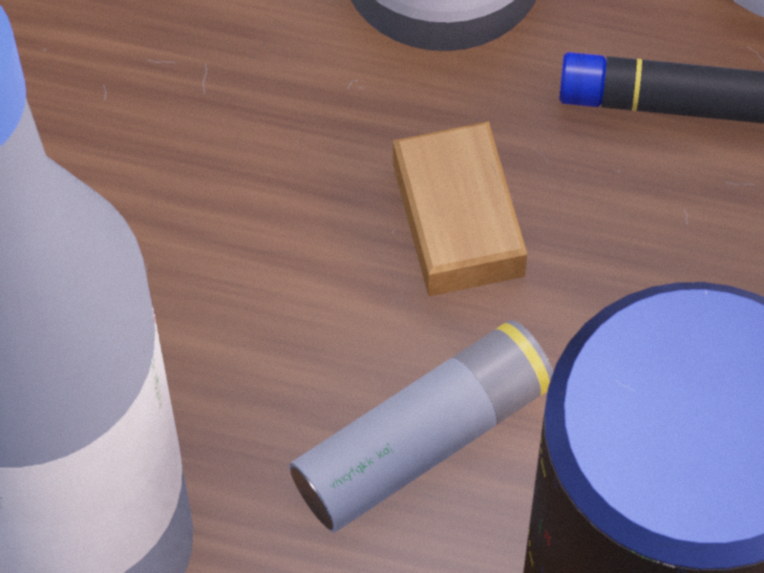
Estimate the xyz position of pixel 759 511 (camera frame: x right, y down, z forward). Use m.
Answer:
(0.077, 0.046, 0.511)

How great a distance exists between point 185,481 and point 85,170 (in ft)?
0.32

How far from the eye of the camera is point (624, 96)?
687mm

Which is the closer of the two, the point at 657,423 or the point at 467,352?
the point at 657,423

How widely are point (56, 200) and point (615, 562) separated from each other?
0.14 metres

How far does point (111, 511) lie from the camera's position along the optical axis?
560mm

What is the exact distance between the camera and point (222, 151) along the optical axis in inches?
27.23

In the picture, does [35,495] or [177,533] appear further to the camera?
[177,533]

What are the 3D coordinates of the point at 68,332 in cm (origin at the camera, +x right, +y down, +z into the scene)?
(-6.2, 0.9, 49.4)

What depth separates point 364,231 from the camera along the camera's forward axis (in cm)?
68.0

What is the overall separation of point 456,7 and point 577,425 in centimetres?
19.9

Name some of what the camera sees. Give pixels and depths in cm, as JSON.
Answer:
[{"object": "block", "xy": [458, 208], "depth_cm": 66.5}]

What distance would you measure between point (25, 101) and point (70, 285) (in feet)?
0.16

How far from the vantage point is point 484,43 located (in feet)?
2.32

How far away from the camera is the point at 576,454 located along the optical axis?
51.7 centimetres

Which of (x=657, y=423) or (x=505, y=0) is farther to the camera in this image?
(x=505, y=0)

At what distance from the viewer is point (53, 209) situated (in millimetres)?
480

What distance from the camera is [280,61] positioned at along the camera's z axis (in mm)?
705
